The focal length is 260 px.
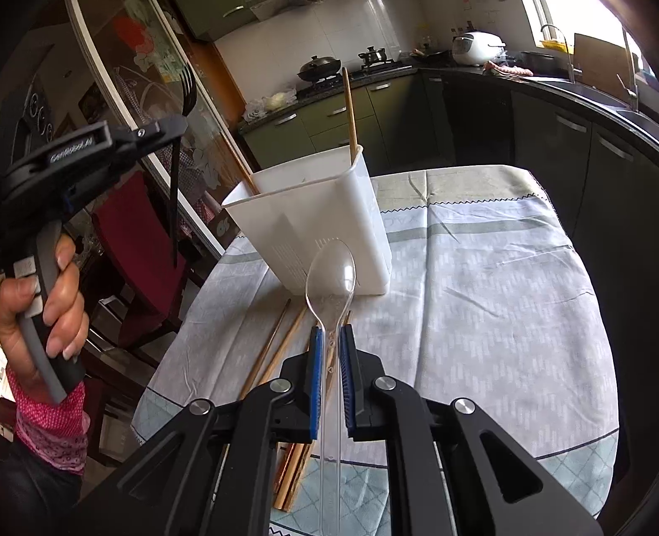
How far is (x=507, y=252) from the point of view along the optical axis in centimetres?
25.7

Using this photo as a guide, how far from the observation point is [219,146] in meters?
1.212

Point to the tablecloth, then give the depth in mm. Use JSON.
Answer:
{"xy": [496, 310], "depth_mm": 221}

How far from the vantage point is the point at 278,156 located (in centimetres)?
163.5

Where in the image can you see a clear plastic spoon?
(331, 281)

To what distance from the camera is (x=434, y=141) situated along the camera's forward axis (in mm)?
1615

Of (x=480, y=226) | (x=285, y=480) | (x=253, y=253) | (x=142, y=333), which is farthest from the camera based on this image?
(x=142, y=333)

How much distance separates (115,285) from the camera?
157.0 cm

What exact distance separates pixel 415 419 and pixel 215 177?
127.4 cm

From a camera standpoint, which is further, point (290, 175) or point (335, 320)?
point (290, 175)

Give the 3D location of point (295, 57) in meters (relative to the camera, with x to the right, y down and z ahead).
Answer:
(-0.264, -1.676, 1.529)

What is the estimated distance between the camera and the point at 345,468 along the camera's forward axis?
0.572 feet

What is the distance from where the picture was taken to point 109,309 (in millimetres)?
1756

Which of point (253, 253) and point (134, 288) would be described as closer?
point (253, 253)

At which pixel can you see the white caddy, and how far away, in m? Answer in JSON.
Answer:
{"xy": [329, 206], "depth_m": 0.207}

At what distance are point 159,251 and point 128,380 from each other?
2.559ft

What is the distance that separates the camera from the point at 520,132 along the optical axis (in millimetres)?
695

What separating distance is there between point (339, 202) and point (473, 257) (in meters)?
0.185

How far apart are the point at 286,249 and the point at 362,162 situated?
0.384 feet

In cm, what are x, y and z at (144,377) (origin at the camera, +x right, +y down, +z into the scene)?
(-133.4, 78.1, 137.9)
